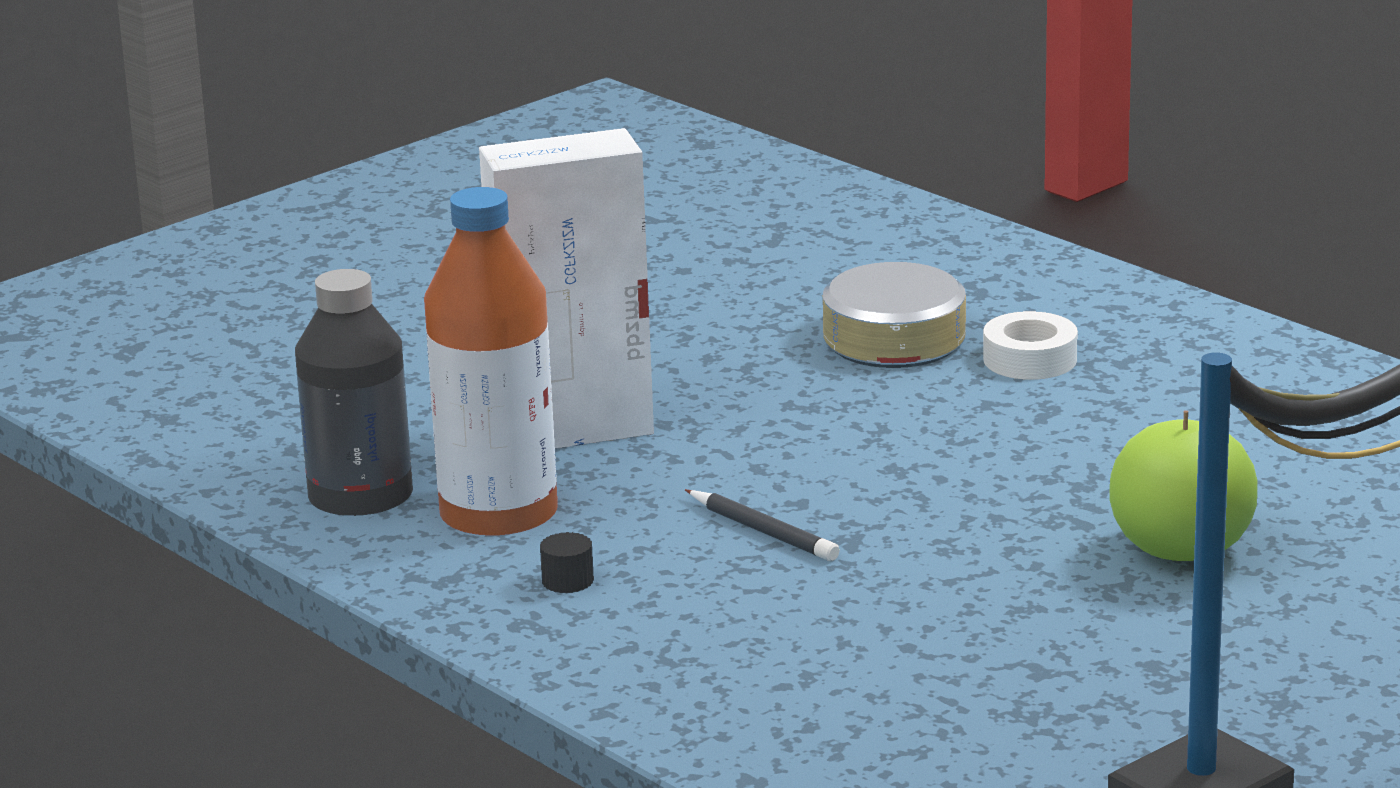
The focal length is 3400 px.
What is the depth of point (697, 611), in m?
1.75
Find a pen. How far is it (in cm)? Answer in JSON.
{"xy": [768, 525], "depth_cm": 181.3}
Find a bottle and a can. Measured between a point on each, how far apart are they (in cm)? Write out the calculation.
Bottle: pixel (352, 401), depth ≈ 182.6 cm
Can: pixel (894, 314), depth ≈ 199.0 cm
Offset in the image plane ≈ 30.4 cm
Depth offset = 199.0 - 182.6 = 16.4 cm
Straight-line distance = √(offset in the image plane² + depth offset²) = √(30.4² + 16.4²) = 34.5 cm
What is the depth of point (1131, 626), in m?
1.72
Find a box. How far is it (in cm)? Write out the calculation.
Position in the image: (585, 274)
Edges: (557, 137), (596, 442)
Size in pixels = √((596 - 557)² + (442 - 137)²) = 307 px
Physical size ≈ 17.8 cm
Depth = focal length × physical size / size in pixels = 3400 × 17.8 / 307 = 197.1 cm
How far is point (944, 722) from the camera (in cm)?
163.9
